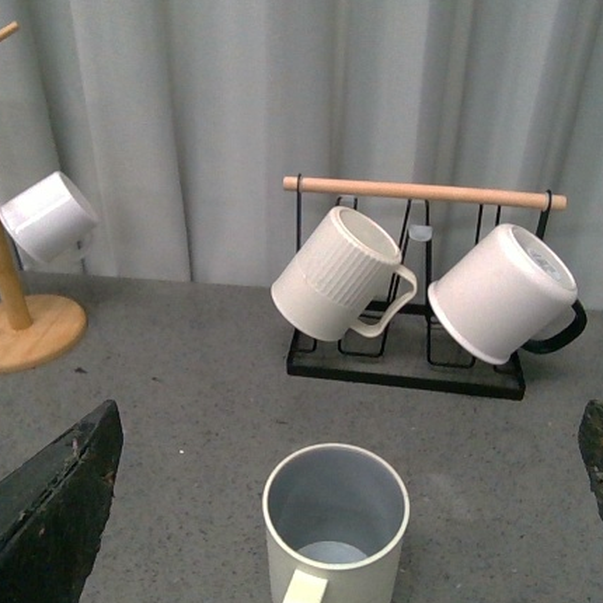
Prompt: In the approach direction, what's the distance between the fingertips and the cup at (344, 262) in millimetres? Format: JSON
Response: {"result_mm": 336}

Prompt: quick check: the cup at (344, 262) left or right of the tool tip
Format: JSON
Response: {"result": "right"}

